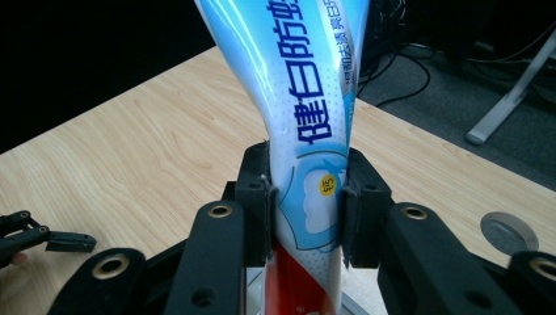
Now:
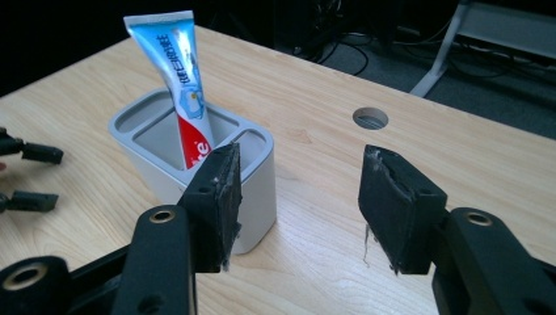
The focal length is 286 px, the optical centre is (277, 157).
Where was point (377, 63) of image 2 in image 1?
[440, 82]
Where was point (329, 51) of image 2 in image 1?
[386, 64]
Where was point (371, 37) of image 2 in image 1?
[435, 50]
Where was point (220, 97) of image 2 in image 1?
hidden
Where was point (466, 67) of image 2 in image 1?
[550, 94]
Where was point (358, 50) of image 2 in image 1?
[419, 64]
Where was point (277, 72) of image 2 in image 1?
[364, 135]
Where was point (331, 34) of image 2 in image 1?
[390, 45]
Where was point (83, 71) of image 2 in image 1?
[127, 106]
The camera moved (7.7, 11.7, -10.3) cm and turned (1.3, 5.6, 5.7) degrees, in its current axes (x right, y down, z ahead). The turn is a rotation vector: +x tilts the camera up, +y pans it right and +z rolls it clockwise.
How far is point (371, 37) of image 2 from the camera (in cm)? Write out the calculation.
Match in image 1: (435, 50)
Lens distortion: small
Corrected for the turn = (435, 50) rotated by (-1.3, -5.6, -5.7) degrees = (389, 49)
Shift in x = 389 − 371 = 18 px
Pixels from centre = 389 − 277 = 112 px
Depth = (focal length × move right − pixels from centre × move ahead) ÷ shift = (286 × 7.7 − 112 × (-10.3)) ÷ 18 = (2202.2 − (-1153.6)) ÷ 18 = 3355.8 ÷ 18 = 186.4 cm
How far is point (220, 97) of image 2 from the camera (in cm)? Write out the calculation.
Match in image 1: hidden, so can't triangulate
Depth ≈ 45.7 cm
